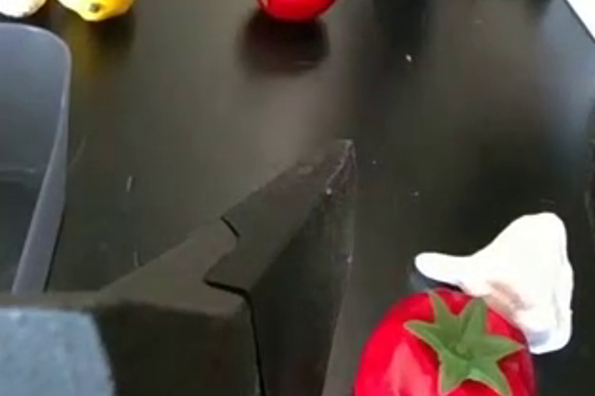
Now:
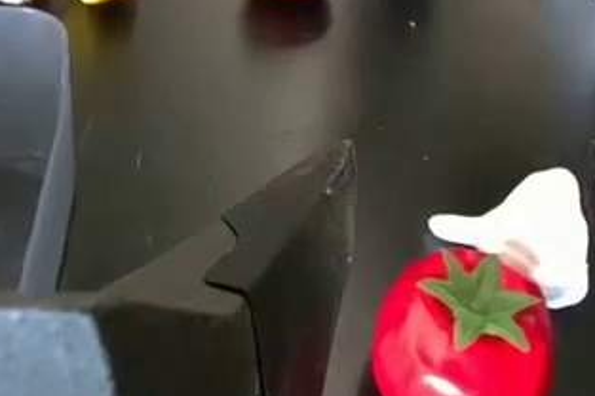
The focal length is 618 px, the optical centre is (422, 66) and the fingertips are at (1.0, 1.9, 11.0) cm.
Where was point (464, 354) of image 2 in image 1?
out of view
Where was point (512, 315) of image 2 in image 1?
[496, 361]
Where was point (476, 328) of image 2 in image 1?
[460, 373]
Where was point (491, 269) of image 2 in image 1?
[477, 312]
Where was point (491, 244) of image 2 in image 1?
[477, 286]
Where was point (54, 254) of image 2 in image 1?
[43, 265]
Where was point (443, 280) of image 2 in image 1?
[429, 323]
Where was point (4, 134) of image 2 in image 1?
out of view
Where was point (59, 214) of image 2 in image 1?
[49, 231]
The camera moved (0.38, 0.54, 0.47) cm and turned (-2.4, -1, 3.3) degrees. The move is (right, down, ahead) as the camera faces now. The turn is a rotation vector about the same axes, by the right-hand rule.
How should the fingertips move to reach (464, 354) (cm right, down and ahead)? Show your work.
Same point in image 1: out of view, so can't triangulate
Depth by eye ≈ 19.5 cm
Right of the camera = (x - centre x) * depth / focal length = (464 - 422) * 19.5 / 618 = 1.3 cm
Down from the camera = (y - centre y) * depth / focal length = (354 - 66) * 19.5 / 618 = 9.1 cm
From the fingertips = (right, down, depth) - fingertips = (1.3, 9.1, 19.5) - (1.0, 1.9, 11.0) = (0.3, 7.2, 8.5) cm
Between the fingers? no
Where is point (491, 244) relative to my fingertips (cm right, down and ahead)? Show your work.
Same point in image 1: (477, 286)
Lens distortion: small, but there's too little parallax to triangulate reliably
Depth by eye ≈ 27.0 cm
Right of the camera = (x - centre x) * depth / focal length = (491 - 422) * 27.0 / 618 = 3.0 cm
Down from the camera = (y - centre y) * depth / focal length = (244 - 66) * 27.0 / 618 = 7.8 cm
From the fingertips = (right, down, depth) - fingertips = (3.0, 7.8, 27.0) - (1.0, 1.9, 11.0) = (2.0, 5.9, 16.0) cm
Between the fingers? no
